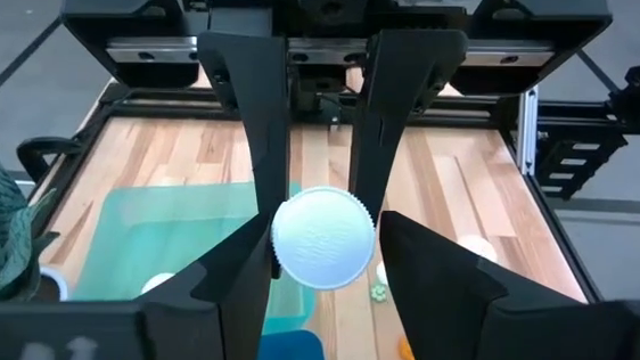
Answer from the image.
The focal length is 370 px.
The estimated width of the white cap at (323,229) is 0.026 meters.
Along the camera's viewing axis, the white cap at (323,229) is 0.096 meters out.
